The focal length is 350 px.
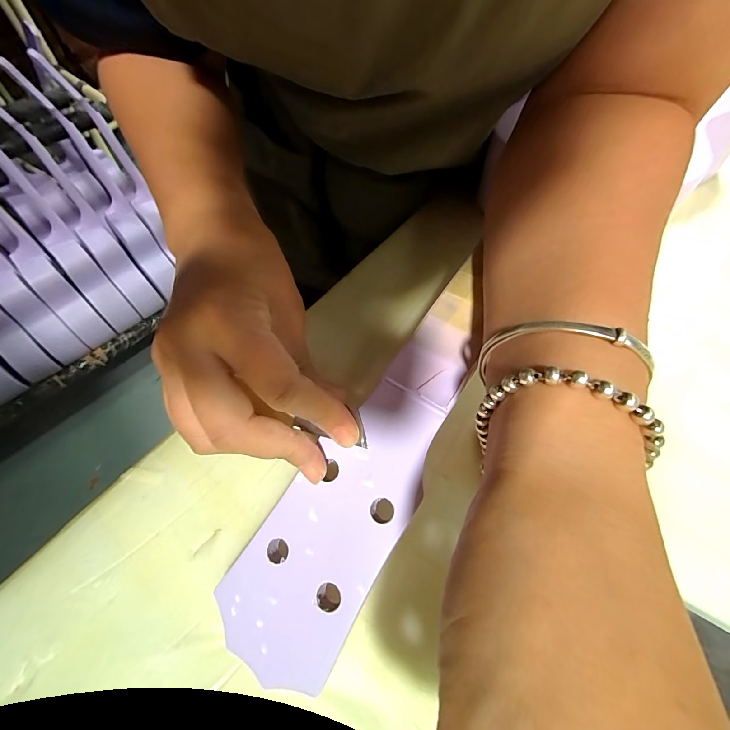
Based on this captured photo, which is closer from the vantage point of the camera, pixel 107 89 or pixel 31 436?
pixel 107 89

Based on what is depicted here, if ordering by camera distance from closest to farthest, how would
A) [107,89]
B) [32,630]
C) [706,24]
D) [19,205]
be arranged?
[706,24] < [32,630] < [107,89] < [19,205]

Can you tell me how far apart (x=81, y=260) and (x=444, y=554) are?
3.665 feet

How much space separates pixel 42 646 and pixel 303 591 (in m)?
0.122

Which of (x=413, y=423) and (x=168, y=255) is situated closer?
(x=413, y=423)

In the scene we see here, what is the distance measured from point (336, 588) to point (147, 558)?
100 millimetres

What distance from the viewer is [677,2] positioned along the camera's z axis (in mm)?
136

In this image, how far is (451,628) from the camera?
7.2cm

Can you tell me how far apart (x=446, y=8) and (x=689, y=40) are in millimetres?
97

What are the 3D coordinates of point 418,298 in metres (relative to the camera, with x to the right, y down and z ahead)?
(0.040, -0.050, 0.266)

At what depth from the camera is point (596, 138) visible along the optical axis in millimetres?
149

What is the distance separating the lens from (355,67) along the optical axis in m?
0.164

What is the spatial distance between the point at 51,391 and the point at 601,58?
49.36 inches

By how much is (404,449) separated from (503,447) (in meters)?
0.069

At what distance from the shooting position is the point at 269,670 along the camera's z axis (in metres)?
0.143

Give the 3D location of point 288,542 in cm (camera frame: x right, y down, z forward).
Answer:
(-3.4, 8.0, 15.8)

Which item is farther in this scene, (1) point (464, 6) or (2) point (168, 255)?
(2) point (168, 255)

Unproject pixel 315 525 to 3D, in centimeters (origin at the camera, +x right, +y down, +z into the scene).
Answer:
(-2.2, 7.2, 15.8)

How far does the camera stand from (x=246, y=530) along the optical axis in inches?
7.18

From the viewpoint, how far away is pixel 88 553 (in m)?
0.177

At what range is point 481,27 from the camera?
0.463 ft

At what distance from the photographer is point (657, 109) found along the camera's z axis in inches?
6.00

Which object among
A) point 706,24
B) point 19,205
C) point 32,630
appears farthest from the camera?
point 19,205
